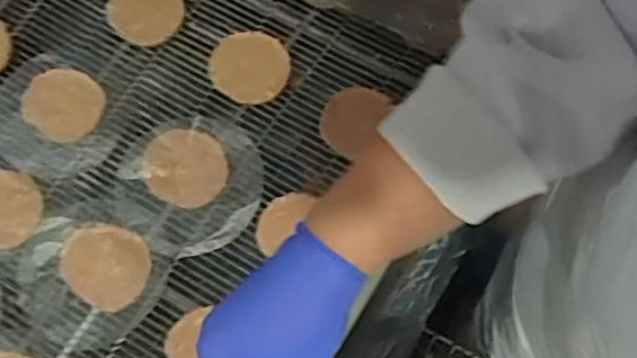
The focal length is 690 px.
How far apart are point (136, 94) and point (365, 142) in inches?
8.27

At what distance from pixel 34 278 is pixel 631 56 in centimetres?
46.7

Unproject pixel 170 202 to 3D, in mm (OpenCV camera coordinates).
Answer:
(-122, 21, 579)

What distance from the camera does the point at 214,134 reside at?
0.597 m

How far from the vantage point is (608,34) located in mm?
341

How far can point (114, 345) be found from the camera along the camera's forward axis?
0.544 m

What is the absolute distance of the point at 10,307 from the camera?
22.08 inches

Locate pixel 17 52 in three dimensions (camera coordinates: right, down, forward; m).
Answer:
(-0.273, -0.113, 0.656)

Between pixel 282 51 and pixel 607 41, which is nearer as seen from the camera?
pixel 607 41

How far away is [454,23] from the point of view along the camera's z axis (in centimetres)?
52.6

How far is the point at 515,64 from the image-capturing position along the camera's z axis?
1.158ft

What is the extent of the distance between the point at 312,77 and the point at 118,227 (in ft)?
0.692

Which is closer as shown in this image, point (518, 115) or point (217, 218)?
point (518, 115)

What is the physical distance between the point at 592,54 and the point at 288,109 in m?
0.311

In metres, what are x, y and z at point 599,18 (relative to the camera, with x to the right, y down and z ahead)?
(0.138, -0.078, 0.339)

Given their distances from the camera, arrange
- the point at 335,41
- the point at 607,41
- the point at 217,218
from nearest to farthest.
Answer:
the point at 607,41 < the point at 217,218 < the point at 335,41

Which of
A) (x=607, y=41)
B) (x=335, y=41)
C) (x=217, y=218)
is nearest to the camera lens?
(x=607, y=41)

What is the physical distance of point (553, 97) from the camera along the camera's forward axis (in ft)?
1.171

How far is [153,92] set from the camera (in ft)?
2.054

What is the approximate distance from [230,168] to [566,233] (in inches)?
10.85

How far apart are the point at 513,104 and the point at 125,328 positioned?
0.355 meters

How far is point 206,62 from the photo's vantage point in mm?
631
